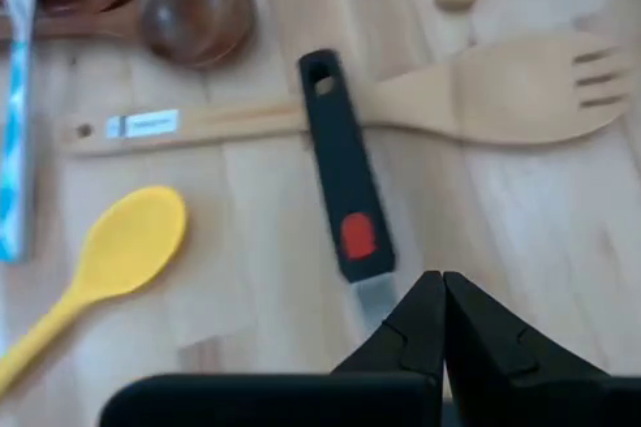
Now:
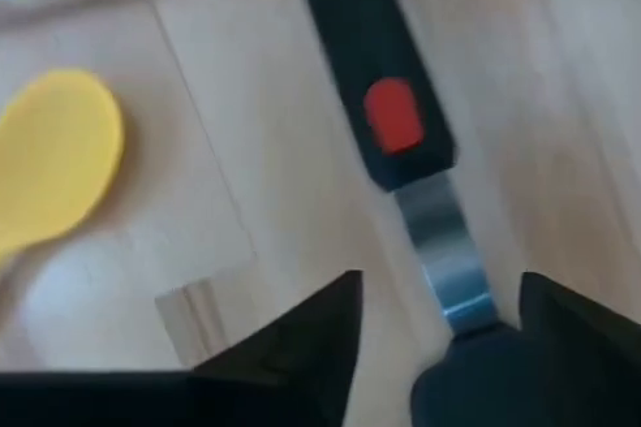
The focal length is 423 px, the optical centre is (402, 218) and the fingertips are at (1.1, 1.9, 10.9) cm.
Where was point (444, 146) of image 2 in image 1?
[387, 257]
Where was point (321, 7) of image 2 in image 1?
[322, 167]
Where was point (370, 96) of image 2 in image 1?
[344, 223]
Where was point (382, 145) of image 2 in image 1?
[348, 254]
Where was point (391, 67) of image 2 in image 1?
[360, 205]
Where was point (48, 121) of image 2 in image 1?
[138, 217]
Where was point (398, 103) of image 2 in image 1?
[361, 229]
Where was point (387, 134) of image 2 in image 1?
[352, 248]
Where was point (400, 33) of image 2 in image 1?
[368, 186]
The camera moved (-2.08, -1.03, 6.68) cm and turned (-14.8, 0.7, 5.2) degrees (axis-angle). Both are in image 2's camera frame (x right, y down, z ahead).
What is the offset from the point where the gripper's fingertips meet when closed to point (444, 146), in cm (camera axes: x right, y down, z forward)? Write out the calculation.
Match in image 1: (387, 257)
Lens distortion: small
Without the rotation = (387, 257) rotated by (14.8, -0.7, -5.2) degrees = (380, 149)
Disparity in x = 380 − 444 = -64 px
Pixels from centre = 380 − 402 = -22 px
Depth = (focal length × move right − pixels from centre × move ahead) / disparity = (423 × (-2.08) − (-22) × 6.68) / (-64) = (-879.84 − (-146.96)) / (-64) = -732.88 / (-64) = 11.5 cm
Right of the camera = (x − centre x) × depth / focal length = (444 − 402) × 11.5 / 423 = 1.1 cm
Down from the camera = (y − centre y) × depth / focal length = (146 − 218) × 11.5 / 423 = -2.0 cm
From the fingertips = (right, down, depth) − fingertips = (1.1, -2.0, 11.5) − (1.1, 1.9, 10.9) = (0.0, -3.9, 0.6) cm
Between the fingers? no
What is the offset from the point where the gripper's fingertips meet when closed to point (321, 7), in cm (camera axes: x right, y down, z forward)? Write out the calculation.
Match in image 1: (322, 167)
Lens distortion: small
Without the rotation = (322, 167) rotated by (14.8, -0.7, -5.2) degrees = (301, 58)
Disparity in y = 58 − 7 = 51 px
Pixels from centre = 58 − 218 = -160 px
Depth = (focal length × move down − pixels from centre × move ahead) / disparity = (423 × (-1.03) − (-160) × 6.68) / 51 = (-435.69 − (-1068.8)) / 51 = 633.11 / 51 = 12.4 cm
Right of the camera = (x − centre x) × depth / focal length = (321 − 402) × 12.4 / 423 = -2.4 cm
Down from the camera = (y − centre y) × depth / focal length = (7 − 218) × 12.4 / 423 = -6.2 cm
From the fingertips = (right, down, depth) − fingertips = (-2.4, -6.2, 12.4) − (1.1, 1.9, 10.9) = (-3.5, -8.1, 1.5) cm
Between the fingers? no
